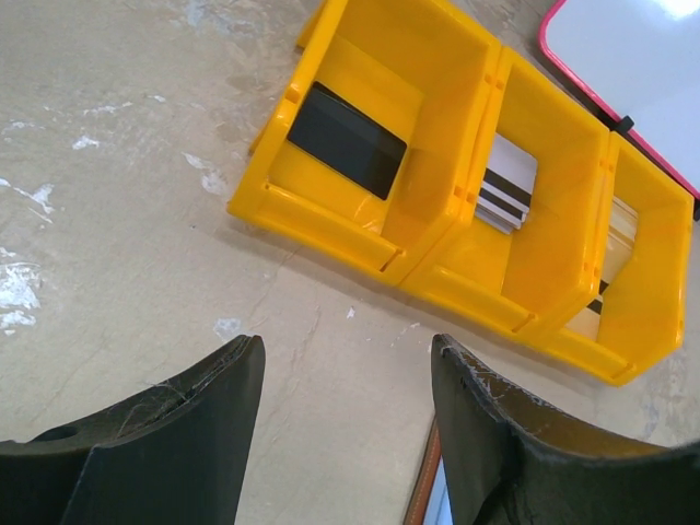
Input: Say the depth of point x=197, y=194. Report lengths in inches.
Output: 11.6
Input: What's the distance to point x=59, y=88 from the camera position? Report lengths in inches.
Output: 10.6
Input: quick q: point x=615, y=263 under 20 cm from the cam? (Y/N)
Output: N
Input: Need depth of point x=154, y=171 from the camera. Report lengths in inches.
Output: 11.2
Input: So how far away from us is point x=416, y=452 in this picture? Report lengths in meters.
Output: 0.335
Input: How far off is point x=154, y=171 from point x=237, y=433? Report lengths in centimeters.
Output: 21.3
